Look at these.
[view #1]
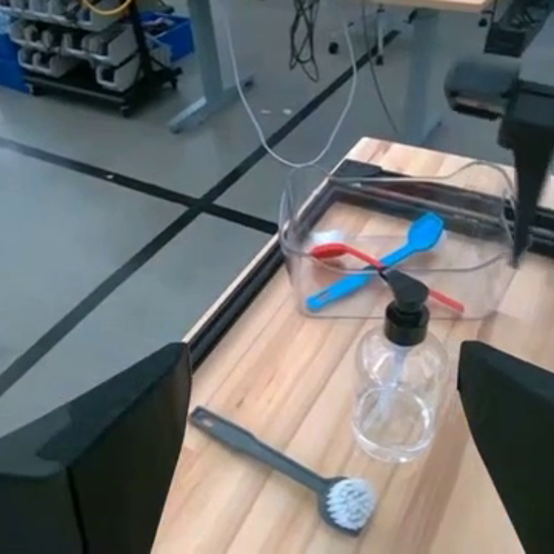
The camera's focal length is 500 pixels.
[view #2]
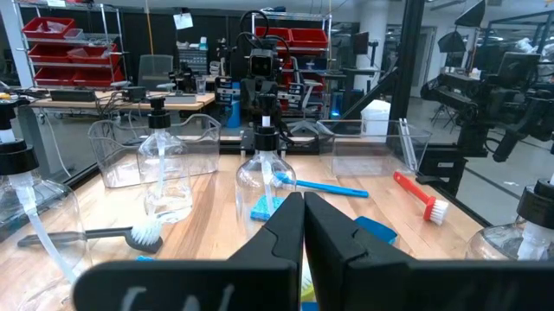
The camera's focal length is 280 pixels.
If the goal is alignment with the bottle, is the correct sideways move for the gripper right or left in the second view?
left
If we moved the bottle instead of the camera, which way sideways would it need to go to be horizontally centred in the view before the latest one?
left
